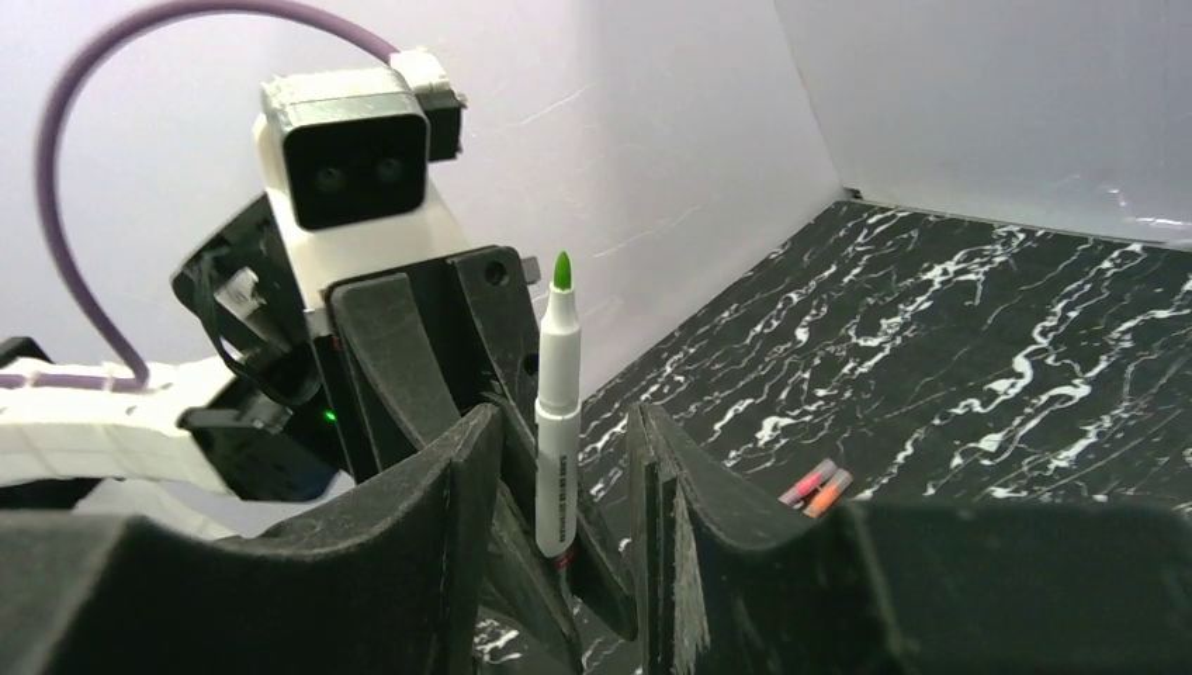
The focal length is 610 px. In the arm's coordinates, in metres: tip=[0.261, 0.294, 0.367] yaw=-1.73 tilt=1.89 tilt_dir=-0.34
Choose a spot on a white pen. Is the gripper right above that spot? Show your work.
White pen: at (557, 481)
Spot straight below the gripper: below the picture
Offset right in the picture ≈ -0.009 m
Offset up in the picture ≈ -0.008 m, ignoring height (the point only appears above the landing spot because of the viewpoint)
Picture right, in the arm's axes = (cos(yaw), sin(yaw)) = (cos(-1.73), sin(-1.73)) = (-0.159, -0.987)
Picture up, in the arm's axes = (-sin(yaw), cos(yaw)) = (0.987, -0.159)
Move = offset right × picture right + offset up × picture up = -0.009 × (-0.159, -0.987) + (-0.008) × (0.987, -0.159) = (-0.006, 0.010) m
Goal = tip + move = (0.261, 0.294) + (-0.006, 0.010) = (0.255, 0.304) m
Length of the move = √((-0.006)² + 0.010²) = 0.012 m
Lined up (within 0.02 m)? 0.012 < 0.02, so yes
